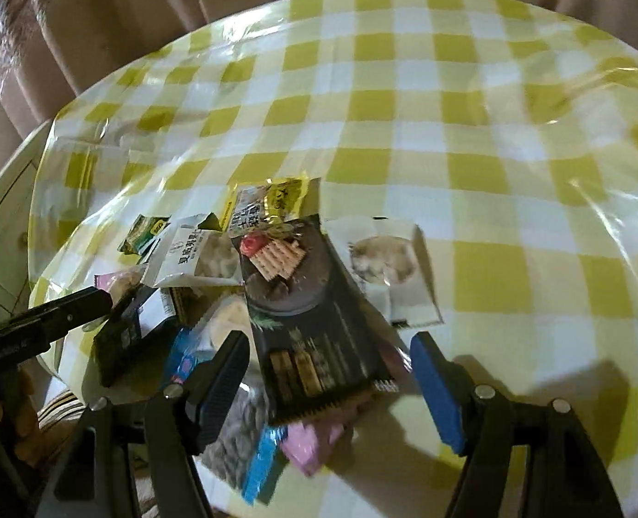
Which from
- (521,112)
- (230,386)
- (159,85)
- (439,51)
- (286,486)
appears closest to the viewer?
(230,386)

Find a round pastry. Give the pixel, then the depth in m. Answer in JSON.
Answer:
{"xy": [386, 261], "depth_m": 0.183}

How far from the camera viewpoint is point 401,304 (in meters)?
0.169

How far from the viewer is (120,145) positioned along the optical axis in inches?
13.30

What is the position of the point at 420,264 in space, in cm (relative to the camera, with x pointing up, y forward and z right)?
(-0.4, 18.2, 6.8)

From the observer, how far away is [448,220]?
19.7 centimetres

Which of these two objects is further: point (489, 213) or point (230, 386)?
point (489, 213)

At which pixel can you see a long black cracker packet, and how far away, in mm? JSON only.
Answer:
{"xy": [313, 316], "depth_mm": 148}

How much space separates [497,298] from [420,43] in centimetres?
34.7

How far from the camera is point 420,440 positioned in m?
0.121

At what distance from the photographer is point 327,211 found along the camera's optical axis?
0.228 meters

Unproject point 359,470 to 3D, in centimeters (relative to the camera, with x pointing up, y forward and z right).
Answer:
(-11.3, 11.9, 2.1)

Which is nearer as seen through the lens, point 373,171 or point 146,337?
point 146,337

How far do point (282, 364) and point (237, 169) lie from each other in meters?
0.235

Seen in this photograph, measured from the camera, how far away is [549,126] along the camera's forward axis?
0.205 meters

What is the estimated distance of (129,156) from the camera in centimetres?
34.7

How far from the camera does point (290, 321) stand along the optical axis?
0.147 metres

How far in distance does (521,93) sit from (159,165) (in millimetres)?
491

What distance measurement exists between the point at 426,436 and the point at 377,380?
0.048 meters
